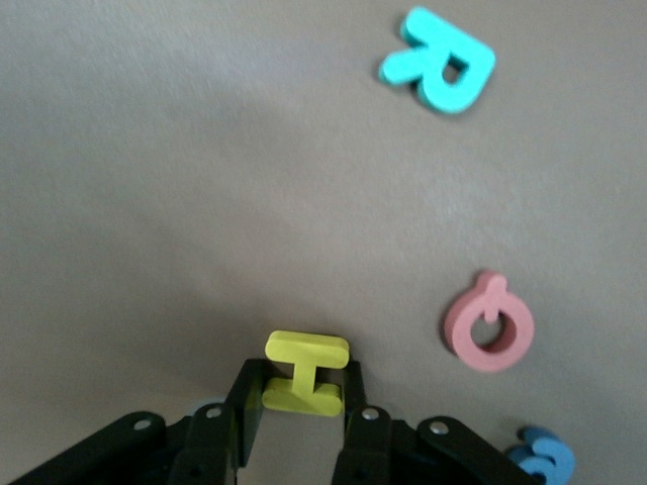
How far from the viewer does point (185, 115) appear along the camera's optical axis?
0.452 feet

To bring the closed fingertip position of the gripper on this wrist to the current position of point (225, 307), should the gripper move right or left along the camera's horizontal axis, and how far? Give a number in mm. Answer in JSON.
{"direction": "left", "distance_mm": 28}

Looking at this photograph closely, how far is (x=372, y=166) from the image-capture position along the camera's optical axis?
144mm

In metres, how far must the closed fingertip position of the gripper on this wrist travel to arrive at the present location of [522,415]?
0.09

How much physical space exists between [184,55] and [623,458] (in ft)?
0.80

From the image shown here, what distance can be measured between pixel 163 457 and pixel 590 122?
0.596ft

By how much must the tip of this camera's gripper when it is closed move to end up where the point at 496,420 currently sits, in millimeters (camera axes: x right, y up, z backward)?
(83, -12, -1)

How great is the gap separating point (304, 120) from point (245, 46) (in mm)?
32

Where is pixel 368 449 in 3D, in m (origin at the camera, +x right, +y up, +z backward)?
(0.010, -0.050, -0.096)

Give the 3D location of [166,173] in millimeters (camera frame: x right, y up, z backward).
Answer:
(-58, 27, -141)

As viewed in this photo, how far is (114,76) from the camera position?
0.13m

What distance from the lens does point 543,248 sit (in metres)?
0.15

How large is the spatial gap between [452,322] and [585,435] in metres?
0.09

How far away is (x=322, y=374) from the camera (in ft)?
0.51

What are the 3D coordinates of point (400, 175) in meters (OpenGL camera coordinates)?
(0.028, 0.027, -0.146)

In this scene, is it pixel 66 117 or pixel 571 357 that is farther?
pixel 571 357

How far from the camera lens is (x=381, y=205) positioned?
5.79 inches

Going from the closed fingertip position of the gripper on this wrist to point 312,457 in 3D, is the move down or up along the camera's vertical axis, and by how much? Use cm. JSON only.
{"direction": "down", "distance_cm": 2.6}

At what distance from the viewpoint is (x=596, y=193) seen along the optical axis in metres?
0.15

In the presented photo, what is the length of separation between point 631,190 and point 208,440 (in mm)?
173

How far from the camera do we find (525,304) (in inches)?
5.89

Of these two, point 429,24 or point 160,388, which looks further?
point 160,388

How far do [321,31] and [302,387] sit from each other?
0.422ft

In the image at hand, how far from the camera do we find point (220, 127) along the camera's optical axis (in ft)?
0.46
